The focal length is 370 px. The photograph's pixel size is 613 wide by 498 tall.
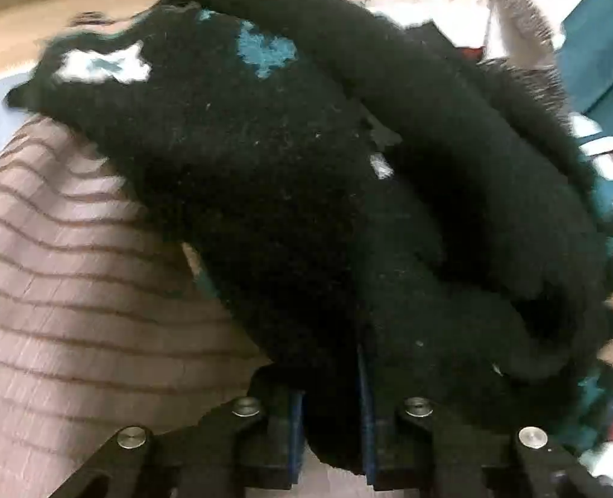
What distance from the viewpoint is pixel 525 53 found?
285 millimetres

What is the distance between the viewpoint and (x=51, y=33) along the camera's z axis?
275mm

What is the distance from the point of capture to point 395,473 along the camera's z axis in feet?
0.22

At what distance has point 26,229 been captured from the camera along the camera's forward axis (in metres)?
0.12

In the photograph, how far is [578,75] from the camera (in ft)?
1.74

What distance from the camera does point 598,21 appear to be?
1.449ft

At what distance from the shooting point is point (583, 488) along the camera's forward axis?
0.05 metres

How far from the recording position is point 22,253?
0.12 meters

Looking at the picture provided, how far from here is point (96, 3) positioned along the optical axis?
27.9 centimetres
